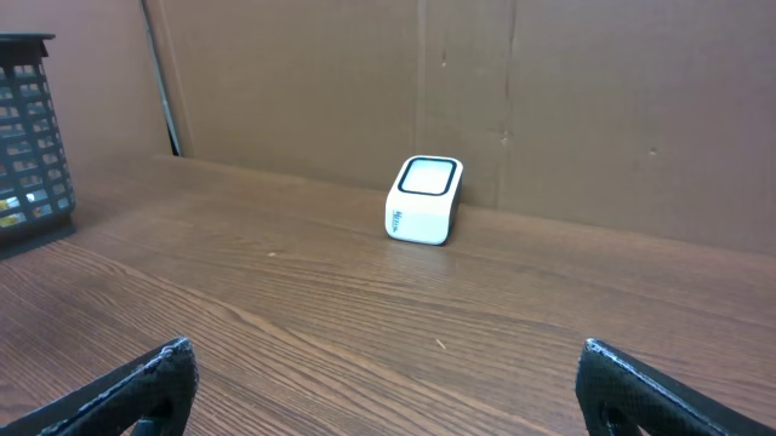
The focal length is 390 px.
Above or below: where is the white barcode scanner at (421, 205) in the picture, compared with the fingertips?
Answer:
The white barcode scanner at (421, 205) appears above the fingertips in the picture.
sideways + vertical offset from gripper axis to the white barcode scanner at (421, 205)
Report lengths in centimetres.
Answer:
Go 4.6 centimetres right and 13.2 centimetres down.
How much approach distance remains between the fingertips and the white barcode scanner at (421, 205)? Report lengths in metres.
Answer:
Around 0.409 metres forward.
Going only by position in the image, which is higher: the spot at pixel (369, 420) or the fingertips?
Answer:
The fingertips are higher in the image.
